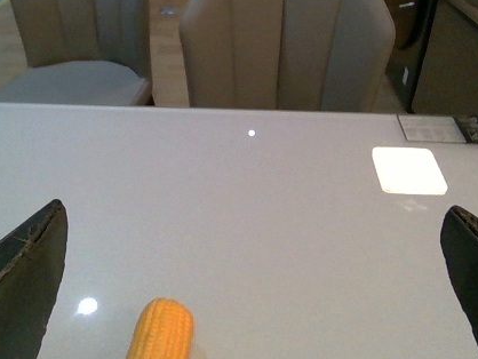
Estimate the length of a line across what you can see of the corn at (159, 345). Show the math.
True size ≈ 5.1 cm
Edges: (131, 339), (189, 353)
Size in the image = sqrt((189 - 131)^2 + (353 - 339)^2) = 60 px
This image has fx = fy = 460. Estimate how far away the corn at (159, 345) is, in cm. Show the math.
Distance from the camera = focal length * true size / size in the image = 460 * 5.1 / 60 = 39.1 cm
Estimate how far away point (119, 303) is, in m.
0.477
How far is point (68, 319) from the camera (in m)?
0.460
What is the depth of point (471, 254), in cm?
8.9
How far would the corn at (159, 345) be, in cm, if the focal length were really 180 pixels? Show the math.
Distance from the camera = focal length * true size / size in the image = 180 * 5.1 / 60 = 15.3 cm
